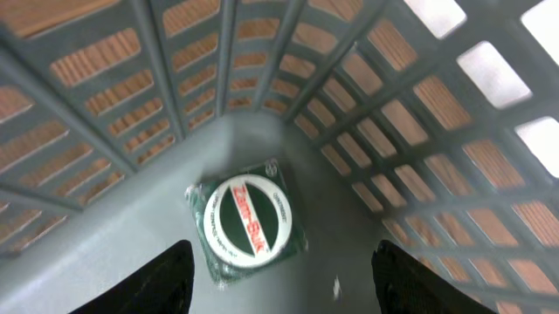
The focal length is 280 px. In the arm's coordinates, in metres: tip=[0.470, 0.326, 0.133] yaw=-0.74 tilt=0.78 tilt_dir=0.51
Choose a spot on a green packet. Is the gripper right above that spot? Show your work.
Green packet: at (251, 234)
Spot straight below the gripper: (240, 248)
Offset right in the image ≈ 0.006 m
Offset up in the image ≈ 0.008 m
Image right, in the arm's axes = (cos(yaw), sin(yaw)) = (cos(-0.74), sin(-0.74)) = (0.738, -0.674)
Image up, in the arm's axes = (-sin(yaw), cos(yaw)) = (0.674, 0.738)
Move = offset right × image right + offset up × image up = 0.006 × (0.738, -0.674) + 0.008 × (0.674, 0.738) = (0.010, 0.002) m
Goal = tip + move = (0.470, 0.326) + (0.010, 0.002) = (0.480, 0.328) m
Distance to move = √(0.010² + 0.002²) = 0.010 m
Lined up (within 0.02 m)? 0.010 < 0.02, so yes
